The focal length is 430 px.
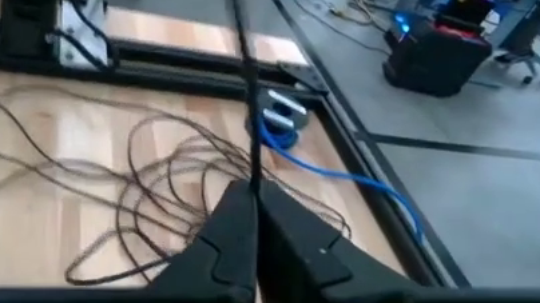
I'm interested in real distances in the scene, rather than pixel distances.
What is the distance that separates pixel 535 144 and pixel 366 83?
110.8 centimetres

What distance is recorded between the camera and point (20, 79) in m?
0.41

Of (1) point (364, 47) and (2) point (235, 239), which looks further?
(1) point (364, 47)

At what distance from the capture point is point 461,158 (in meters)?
2.34

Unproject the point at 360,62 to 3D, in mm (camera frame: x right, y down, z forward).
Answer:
(551, -564, 2756)

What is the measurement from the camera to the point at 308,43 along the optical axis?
268.0 centimetres

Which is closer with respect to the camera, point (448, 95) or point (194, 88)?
point (194, 88)

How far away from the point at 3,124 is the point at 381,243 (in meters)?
0.38

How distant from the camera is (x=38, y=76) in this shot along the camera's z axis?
423mm

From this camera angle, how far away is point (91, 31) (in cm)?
46.2

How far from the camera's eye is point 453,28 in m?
2.68

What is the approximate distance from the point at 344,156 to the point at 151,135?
230 millimetres

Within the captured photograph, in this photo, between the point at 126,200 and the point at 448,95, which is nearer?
the point at 126,200

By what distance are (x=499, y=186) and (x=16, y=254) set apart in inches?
93.10

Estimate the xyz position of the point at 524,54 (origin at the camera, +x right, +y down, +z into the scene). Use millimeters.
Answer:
(1794, -703, 3274)

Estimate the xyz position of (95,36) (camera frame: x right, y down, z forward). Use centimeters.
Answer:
(-20.0, -13.2, 46.4)

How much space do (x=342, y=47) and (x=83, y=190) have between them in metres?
2.66

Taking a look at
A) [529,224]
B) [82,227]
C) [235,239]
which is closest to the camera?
[235,239]

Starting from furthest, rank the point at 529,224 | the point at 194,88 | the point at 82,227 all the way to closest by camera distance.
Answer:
the point at 529,224 → the point at 194,88 → the point at 82,227

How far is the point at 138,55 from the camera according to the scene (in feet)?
1.64

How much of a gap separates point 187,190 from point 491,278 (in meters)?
1.67

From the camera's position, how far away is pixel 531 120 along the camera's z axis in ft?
9.96

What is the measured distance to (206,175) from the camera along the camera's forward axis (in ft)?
1.39
